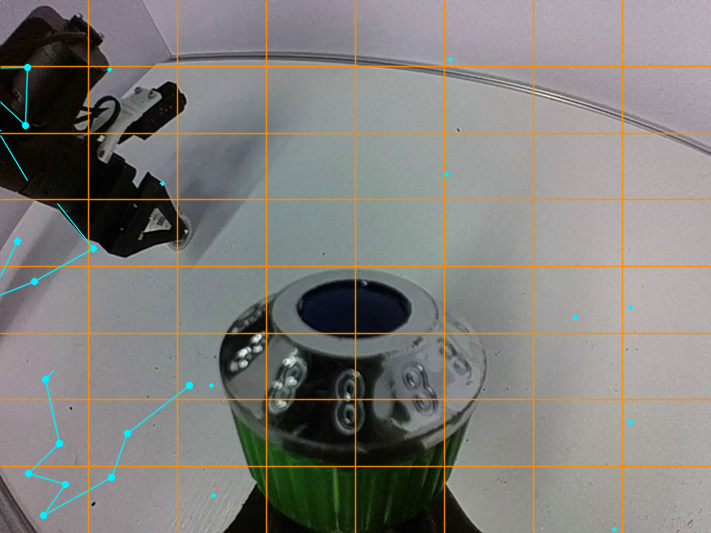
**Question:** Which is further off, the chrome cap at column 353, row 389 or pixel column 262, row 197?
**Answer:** Pixel column 262, row 197.

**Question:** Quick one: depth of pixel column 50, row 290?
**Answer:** 39.8 cm.

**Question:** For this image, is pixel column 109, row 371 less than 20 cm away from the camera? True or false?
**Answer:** False.

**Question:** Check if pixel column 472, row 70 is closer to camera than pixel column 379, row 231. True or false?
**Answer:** False.

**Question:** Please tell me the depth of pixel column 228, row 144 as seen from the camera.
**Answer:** 44.9 cm.

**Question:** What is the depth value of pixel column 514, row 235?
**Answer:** 31.1 cm.

